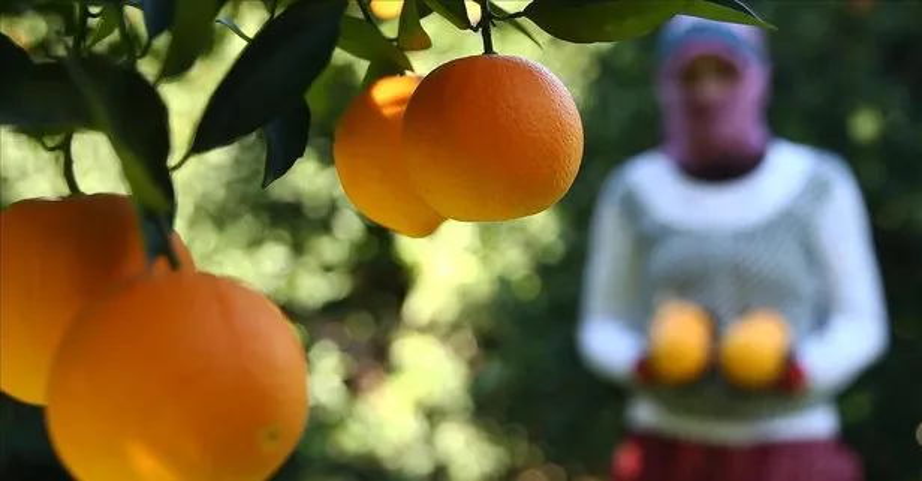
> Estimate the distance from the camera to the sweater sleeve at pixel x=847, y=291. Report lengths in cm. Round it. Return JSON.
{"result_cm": 303}
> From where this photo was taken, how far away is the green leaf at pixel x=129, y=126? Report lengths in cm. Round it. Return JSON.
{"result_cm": 75}
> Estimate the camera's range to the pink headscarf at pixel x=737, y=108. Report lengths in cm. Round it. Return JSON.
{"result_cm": 310}
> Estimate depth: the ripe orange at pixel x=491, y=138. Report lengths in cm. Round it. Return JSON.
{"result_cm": 82}
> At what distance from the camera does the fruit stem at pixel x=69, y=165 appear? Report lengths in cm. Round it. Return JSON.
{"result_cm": 86}
